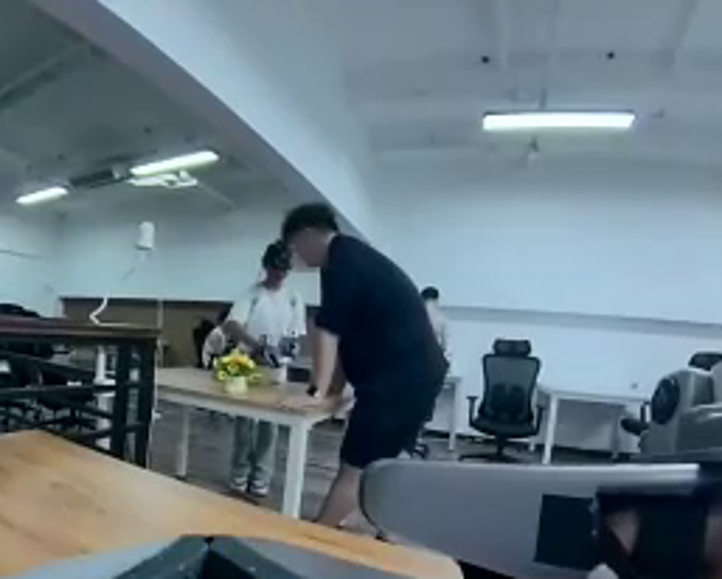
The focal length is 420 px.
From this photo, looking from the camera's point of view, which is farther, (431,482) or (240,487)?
(240,487)

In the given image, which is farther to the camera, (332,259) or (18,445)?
(332,259)

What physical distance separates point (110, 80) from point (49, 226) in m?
3.614

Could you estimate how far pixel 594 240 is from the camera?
4.578 metres

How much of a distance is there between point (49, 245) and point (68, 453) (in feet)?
22.433

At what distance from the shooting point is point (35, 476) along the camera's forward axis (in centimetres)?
47.8

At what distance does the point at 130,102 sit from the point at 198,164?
1.007 m

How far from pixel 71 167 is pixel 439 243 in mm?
4992

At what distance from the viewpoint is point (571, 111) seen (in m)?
3.405

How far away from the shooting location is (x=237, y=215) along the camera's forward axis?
5646mm

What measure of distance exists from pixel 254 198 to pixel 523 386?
3.923m

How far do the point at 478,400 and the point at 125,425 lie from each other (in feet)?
12.199

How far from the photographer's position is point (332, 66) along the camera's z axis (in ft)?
11.894

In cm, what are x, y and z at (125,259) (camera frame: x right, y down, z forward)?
(-356.9, -53.1, 585.6)

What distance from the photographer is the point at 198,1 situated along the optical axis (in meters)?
1.748

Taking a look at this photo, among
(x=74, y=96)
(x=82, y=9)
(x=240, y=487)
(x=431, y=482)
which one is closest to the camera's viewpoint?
(x=431, y=482)

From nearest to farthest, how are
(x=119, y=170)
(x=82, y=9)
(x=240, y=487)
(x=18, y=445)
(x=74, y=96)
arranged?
(x=18, y=445) < (x=82, y=9) < (x=240, y=487) < (x=74, y=96) < (x=119, y=170)

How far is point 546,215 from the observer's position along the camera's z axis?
4705 millimetres

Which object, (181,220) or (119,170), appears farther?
(181,220)

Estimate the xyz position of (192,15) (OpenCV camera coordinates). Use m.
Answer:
(-0.679, -1.301, 1.708)

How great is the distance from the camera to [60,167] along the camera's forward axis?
4.929 m

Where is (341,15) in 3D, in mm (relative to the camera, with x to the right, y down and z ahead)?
(-29, -2145, 3165)

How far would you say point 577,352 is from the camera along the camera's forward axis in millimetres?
4492
